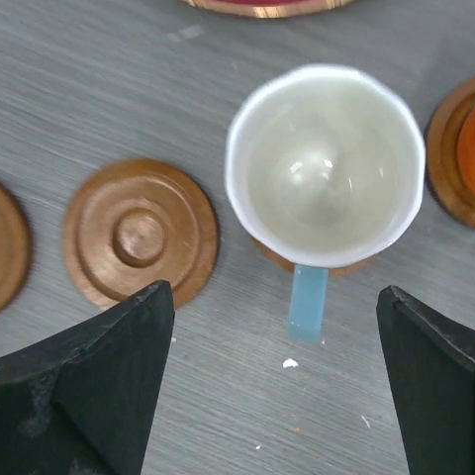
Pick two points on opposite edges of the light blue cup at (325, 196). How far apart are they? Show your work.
True size ≈ 7.8 cm
Opposite edges: (248, 231), (423, 152)
Size in the image = √((423 − 248)² + (231 − 152)²) = 192 px
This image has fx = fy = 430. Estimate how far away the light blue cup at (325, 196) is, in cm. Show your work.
Distance = focal length × true size ÷ size in the image = 430 × 7.8 ÷ 192 = 17.5 cm
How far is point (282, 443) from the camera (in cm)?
29.6
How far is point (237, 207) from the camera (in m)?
0.177
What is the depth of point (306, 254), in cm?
17.6
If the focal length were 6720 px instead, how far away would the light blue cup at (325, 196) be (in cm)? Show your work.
Distance = focal length × true size ÷ size in the image = 6720 × 7.8 ÷ 192 = 273.0 cm
